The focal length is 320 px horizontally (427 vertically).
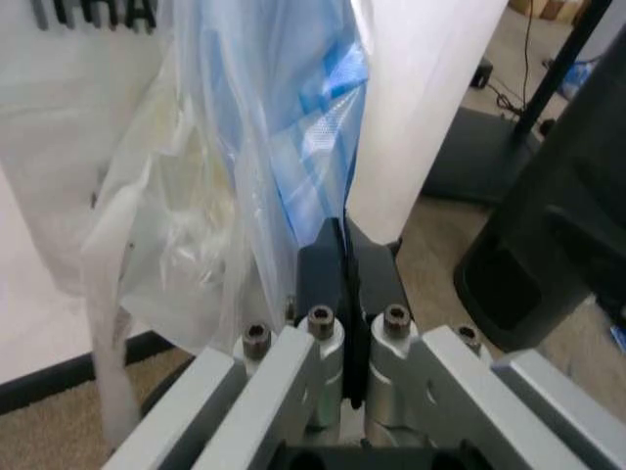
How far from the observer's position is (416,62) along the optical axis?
0.478 meters

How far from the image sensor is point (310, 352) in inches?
3.07

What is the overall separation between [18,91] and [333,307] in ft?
0.897

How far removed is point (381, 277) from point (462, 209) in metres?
1.011

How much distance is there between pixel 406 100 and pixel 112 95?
16.35 inches

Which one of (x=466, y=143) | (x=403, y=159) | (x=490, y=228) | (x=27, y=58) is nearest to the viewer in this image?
(x=27, y=58)

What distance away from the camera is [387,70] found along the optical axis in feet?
1.498

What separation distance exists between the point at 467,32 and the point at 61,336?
68.2 centimetres

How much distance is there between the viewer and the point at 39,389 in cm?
45.3

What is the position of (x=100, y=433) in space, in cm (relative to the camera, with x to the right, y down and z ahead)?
(-31.1, 21.9, 46.7)

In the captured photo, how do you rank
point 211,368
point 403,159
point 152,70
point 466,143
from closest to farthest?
1. point 211,368
2. point 152,70
3. point 403,159
4. point 466,143

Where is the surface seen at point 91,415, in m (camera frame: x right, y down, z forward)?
(-0.329, 0.202, 0.473)

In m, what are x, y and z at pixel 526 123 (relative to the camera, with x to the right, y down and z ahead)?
(0.898, -0.350, 1.305)

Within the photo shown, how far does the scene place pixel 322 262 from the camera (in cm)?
11.5

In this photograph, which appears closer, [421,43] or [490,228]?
[421,43]

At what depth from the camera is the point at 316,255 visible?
119 mm

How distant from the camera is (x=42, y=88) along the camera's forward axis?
0.238 metres

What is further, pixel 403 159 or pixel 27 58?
pixel 403 159

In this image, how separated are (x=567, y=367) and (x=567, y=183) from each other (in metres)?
0.369

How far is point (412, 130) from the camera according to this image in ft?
1.878

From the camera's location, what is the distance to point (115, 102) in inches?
10.61

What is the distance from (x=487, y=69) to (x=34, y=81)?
1.882m

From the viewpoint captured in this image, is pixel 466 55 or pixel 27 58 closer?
pixel 27 58
